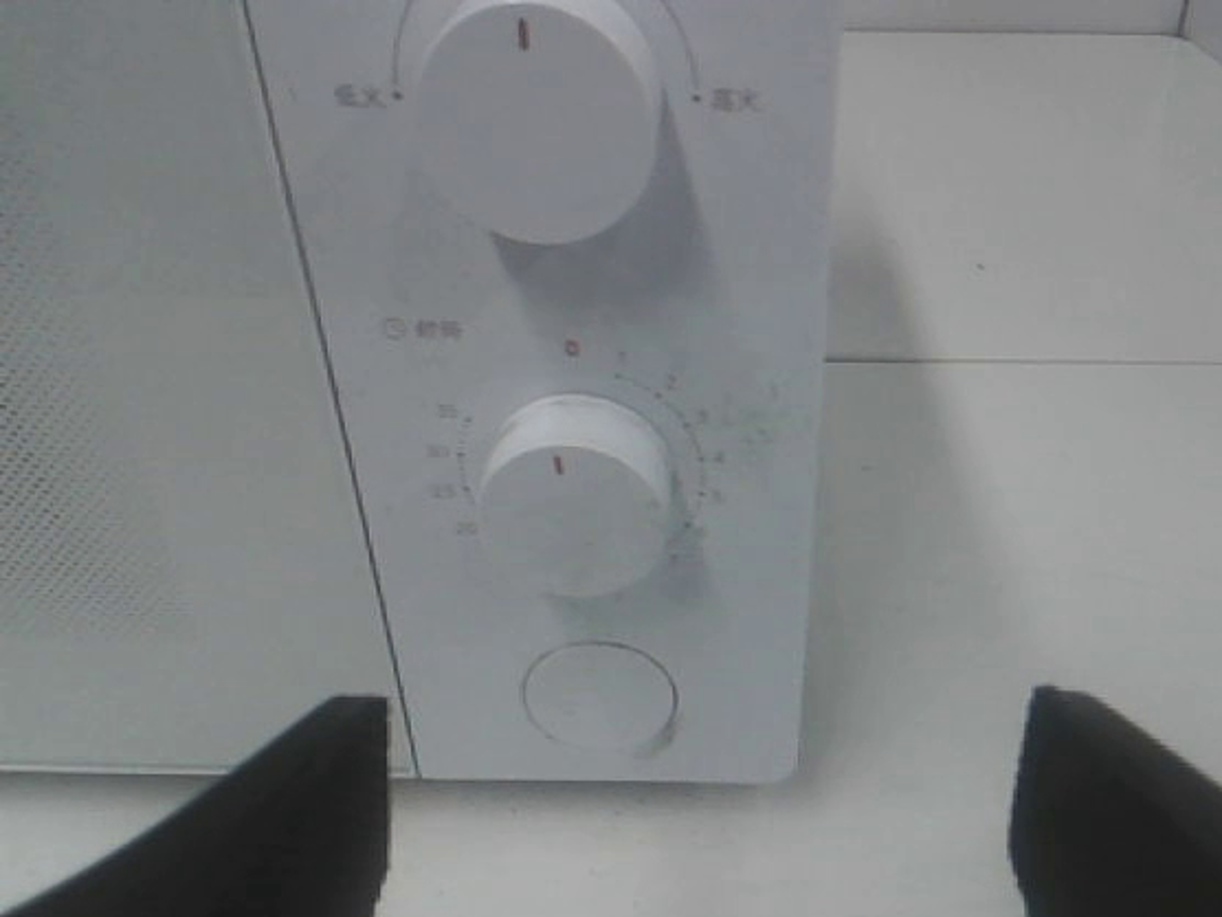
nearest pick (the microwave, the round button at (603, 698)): the microwave
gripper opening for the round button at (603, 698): 36 mm
